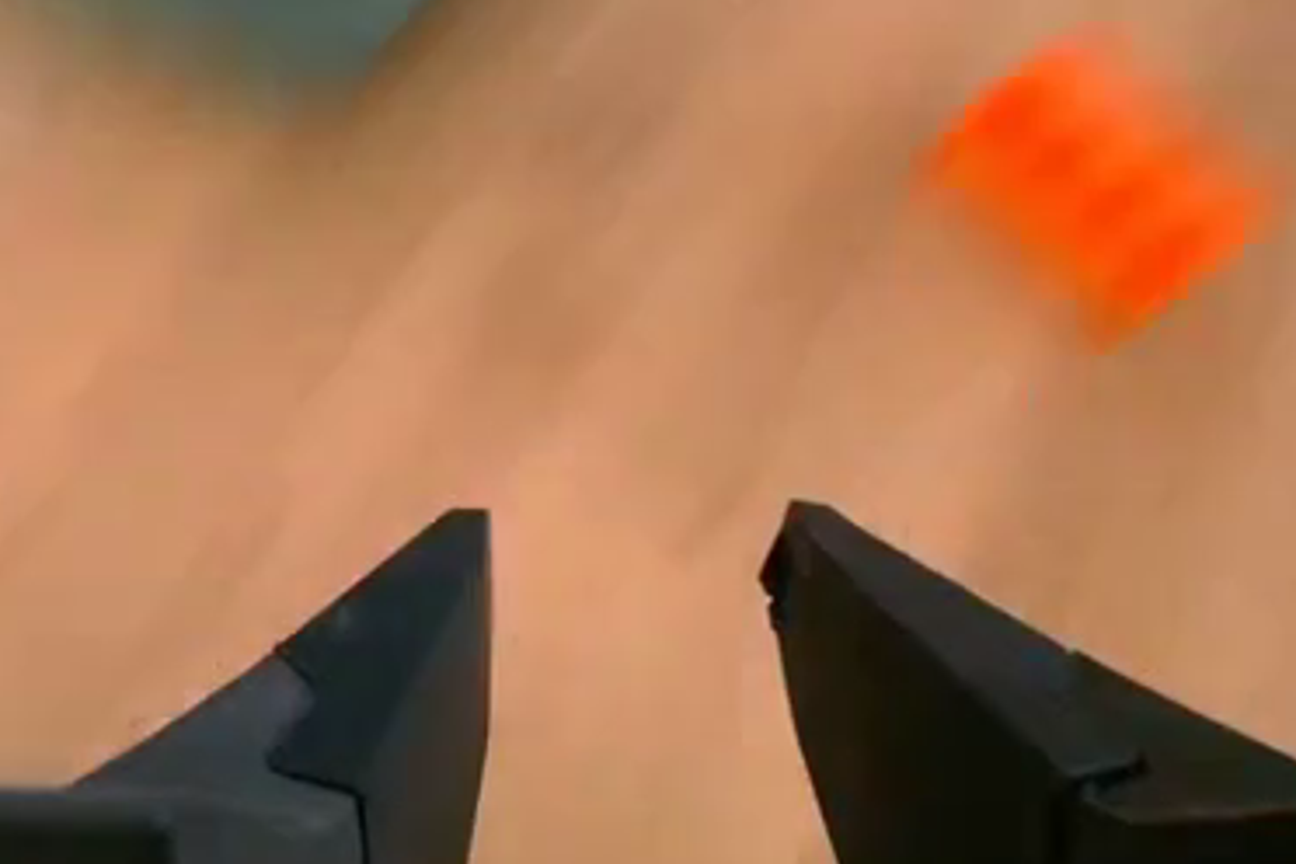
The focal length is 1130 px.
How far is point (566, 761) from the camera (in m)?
0.227
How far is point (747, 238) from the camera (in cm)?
27.0
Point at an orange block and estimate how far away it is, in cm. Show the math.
Pixel: (1071, 158)
Edge pixels: (998, 88), (1203, 277)
Size in pixels = sqrt((1203 - 998)**2 + (277 - 88)**2) = 279 px
Physical size ~ 6.3 cm
Distance = focal length * physical size / size in pixels = 1130 * 6.3 / 279 = 25.5 cm
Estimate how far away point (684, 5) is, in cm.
29.2
